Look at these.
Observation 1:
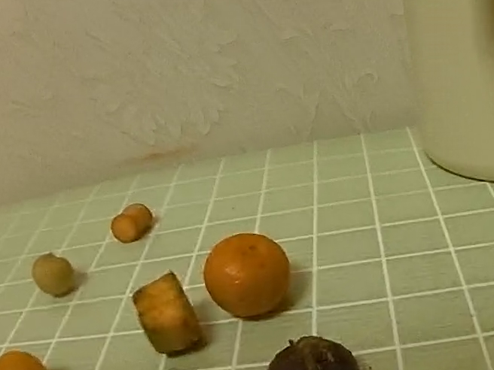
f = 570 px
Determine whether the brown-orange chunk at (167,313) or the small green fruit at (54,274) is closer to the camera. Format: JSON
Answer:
{"value": "brown-orange chunk"}
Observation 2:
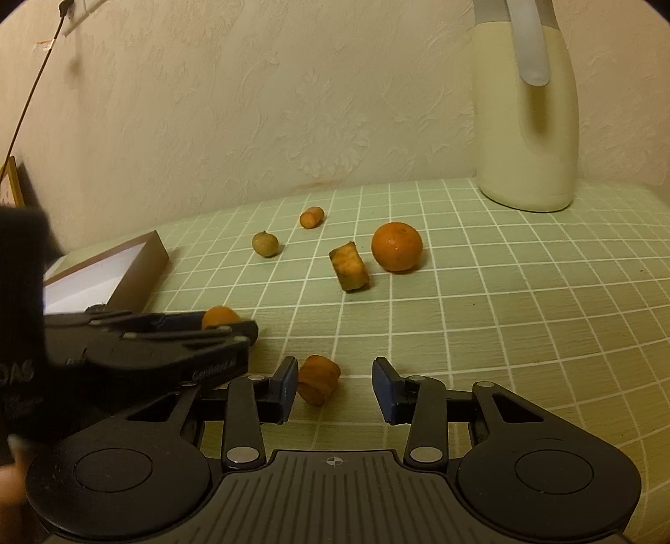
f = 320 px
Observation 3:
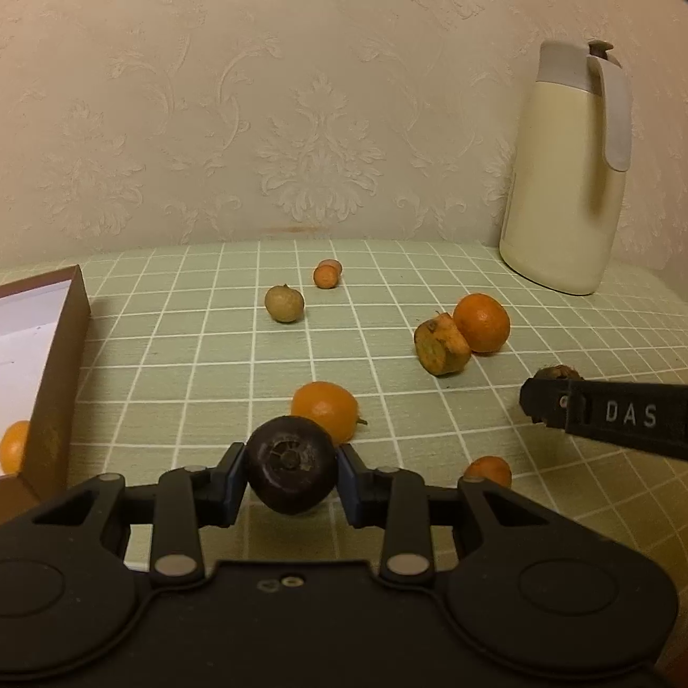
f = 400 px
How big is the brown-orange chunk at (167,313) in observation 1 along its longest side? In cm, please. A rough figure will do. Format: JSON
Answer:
{"value_cm": 4}
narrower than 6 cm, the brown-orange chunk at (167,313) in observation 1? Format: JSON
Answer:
{"value": true}
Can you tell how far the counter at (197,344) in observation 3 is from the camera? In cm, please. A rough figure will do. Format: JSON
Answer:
{"value_cm": 26}
